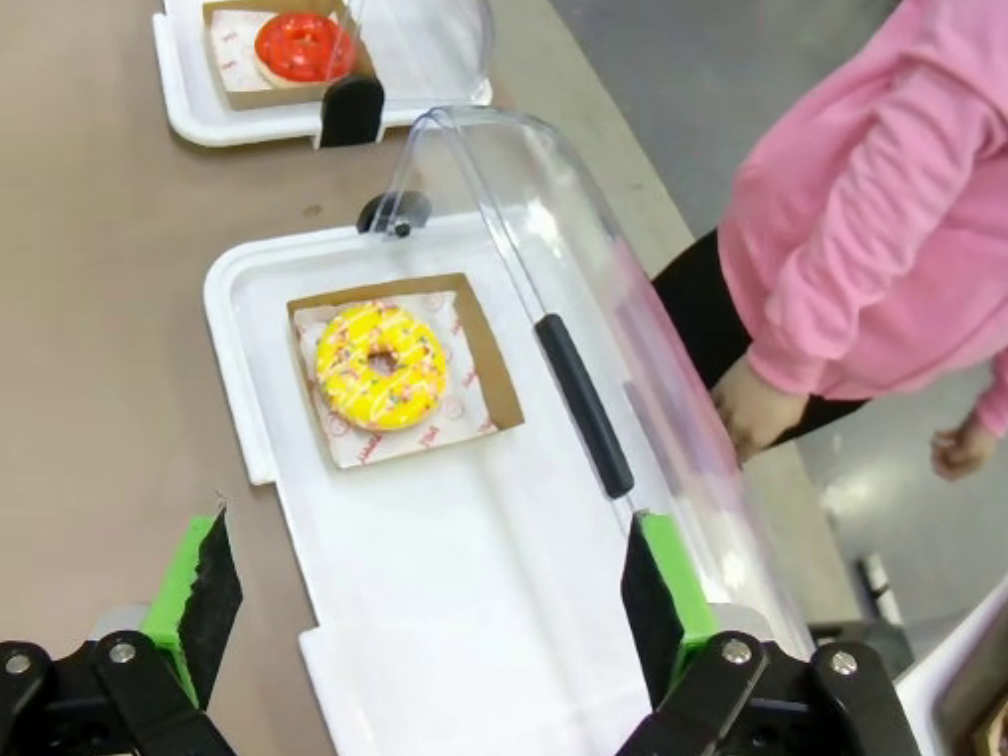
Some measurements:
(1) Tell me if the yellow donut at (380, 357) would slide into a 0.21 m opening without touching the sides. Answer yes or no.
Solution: yes
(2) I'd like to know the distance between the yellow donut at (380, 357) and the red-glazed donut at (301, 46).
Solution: About 0.322 m apart.
